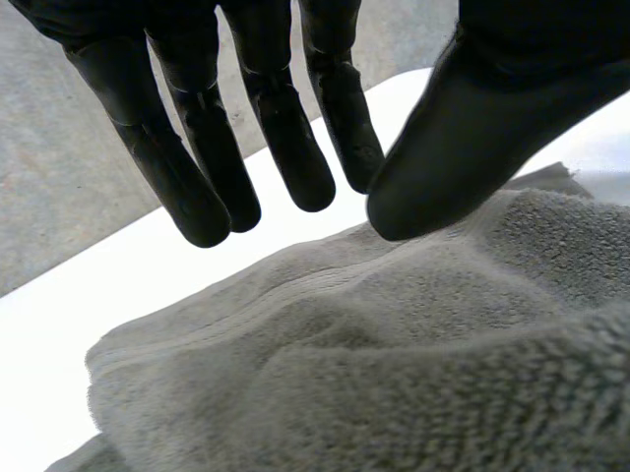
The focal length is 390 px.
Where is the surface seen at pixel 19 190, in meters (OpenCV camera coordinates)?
(-0.419, -0.069, 0.541)

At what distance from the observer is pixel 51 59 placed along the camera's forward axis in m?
0.533

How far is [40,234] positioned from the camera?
1.857 feet

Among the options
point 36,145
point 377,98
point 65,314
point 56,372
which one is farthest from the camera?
point 377,98

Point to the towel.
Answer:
(394, 344)

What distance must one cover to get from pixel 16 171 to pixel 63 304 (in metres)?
0.216

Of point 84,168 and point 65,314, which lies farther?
point 84,168

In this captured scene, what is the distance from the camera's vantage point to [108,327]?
1.284 feet

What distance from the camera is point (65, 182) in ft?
1.876

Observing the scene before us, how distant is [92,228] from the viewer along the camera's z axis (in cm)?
60.5

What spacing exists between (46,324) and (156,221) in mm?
212

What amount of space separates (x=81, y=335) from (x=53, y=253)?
0.252 metres

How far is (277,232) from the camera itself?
1.437 feet

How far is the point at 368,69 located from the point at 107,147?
0.577 m

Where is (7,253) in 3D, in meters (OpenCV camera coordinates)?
(-0.441, 0.020, 0.547)

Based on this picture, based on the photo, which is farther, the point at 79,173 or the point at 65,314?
the point at 79,173

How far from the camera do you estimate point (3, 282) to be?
55.0cm

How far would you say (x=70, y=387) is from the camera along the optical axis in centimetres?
33.3
